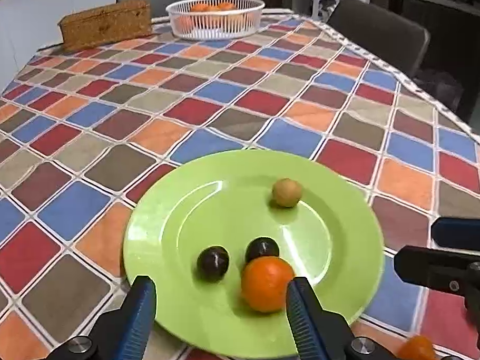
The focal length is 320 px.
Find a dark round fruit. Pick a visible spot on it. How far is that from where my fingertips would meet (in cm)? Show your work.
Where the fingertips would meet: at (220, 286), depth ≈ 13.1 cm
Dark round fruit: at (214, 261), depth ≈ 24.0 cm
Ahead = object depth - fingertip depth = 24.0 - 13.1 = 10.9 cm
Right of the fingertips ≈ -0.5 cm
Down from the fingertips ≈ 1.0 cm
Straight-line distance = sqrt(ahead^2 + right^2 + down^2) = sqrt(10.9^2 + (-0.5)^2 + 1.0^2) = 11.0 cm
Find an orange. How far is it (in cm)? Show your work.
Location: (266, 275)
Opposite edges: (256, 310), (273, 257)
Span in pixels = sqrt((273 - 256)^2 + (310 - 257)^2) = 56 px
Real span ≈ 3.9 cm
Depth = focal length * real span / span in pixels = 320 * 3.9 / 56 = 22.3 cm
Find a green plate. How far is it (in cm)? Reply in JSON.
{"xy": [214, 201], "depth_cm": 31.2}
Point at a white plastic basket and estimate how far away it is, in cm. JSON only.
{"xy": [240, 20], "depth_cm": 72.0}
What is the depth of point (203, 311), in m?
0.22
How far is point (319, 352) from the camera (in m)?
0.08
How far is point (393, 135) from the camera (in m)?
0.40
